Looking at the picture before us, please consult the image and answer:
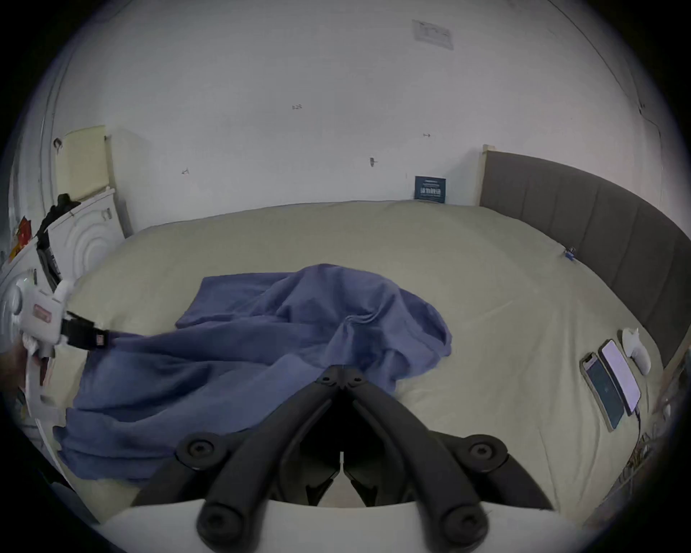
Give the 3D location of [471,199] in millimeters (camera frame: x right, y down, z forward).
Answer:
(701, -433, 948)

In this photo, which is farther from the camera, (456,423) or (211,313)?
(211,313)

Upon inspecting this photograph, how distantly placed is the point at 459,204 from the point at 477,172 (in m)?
0.214

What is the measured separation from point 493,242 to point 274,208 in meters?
0.855

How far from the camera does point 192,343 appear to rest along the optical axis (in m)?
0.186

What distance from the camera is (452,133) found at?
0.763m

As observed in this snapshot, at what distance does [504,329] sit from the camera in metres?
0.229

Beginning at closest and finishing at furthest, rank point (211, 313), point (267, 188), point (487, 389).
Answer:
1. point (487, 389)
2. point (211, 313)
3. point (267, 188)

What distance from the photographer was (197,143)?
70.0 centimetres

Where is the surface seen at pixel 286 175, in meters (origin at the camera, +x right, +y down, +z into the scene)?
(-0.276, -0.475, 0.854)

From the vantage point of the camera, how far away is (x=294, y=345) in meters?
0.207

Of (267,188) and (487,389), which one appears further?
(267,188)

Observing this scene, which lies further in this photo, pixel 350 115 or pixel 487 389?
pixel 350 115

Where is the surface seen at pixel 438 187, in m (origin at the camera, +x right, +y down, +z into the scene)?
(0.476, -0.458, 0.917)

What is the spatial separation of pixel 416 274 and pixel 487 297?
130 mm

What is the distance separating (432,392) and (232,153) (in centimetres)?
111.6

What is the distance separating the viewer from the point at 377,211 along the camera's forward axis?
2.296ft

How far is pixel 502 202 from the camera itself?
689mm

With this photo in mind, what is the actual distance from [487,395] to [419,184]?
97.5 cm

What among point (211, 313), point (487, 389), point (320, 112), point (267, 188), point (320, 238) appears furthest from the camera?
point (267, 188)

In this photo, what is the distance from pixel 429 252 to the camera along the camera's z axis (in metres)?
0.417

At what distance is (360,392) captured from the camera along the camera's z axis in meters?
0.079

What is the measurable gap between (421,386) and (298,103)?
1.052 meters
